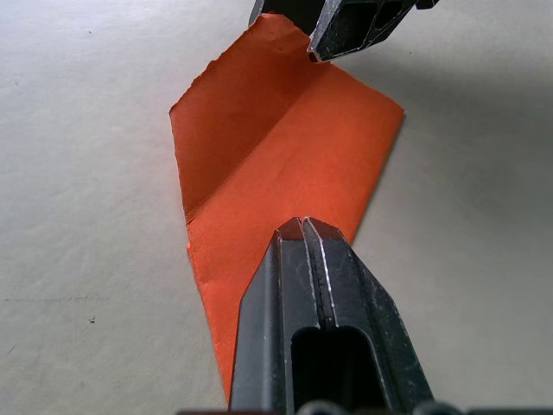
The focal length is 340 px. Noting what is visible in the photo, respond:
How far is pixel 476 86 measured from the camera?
0.564 feet

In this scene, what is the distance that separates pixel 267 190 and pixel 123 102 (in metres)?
0.069

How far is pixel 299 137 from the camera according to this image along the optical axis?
126 mm

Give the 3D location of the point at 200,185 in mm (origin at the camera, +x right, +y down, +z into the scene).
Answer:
(-24, -6, 107)

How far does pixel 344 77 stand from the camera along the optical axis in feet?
0.489

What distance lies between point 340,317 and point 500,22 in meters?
0.259

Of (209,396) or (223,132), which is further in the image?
(223,132)

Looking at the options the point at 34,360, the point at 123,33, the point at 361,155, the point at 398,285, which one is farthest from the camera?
the point at 123,33

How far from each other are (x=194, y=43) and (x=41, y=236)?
0.367ft

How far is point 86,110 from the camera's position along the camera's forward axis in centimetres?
12.5

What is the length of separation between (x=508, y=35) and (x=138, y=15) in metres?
0.224

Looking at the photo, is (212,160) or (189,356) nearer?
(189,356)

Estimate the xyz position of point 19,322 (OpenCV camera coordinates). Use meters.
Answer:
(-0.061, 0.028, 0.080)

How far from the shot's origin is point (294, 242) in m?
0.080

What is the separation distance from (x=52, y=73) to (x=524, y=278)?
0.188 metres

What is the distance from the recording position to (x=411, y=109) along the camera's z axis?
15.3 cm

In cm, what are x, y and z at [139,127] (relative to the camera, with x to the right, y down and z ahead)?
(-5.0, -2.8, 12.3)

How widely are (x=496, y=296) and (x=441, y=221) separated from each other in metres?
0.028

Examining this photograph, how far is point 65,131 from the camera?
118mm

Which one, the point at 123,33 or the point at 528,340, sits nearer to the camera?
the point at 528,340

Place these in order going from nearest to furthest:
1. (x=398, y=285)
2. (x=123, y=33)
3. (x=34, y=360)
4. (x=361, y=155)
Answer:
(x=34, y=360), (x=398, y=285), (x=361, y=155), (x=123, y=33)

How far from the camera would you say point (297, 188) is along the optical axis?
11.4 centimetres

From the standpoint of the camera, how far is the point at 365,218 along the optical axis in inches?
4.52
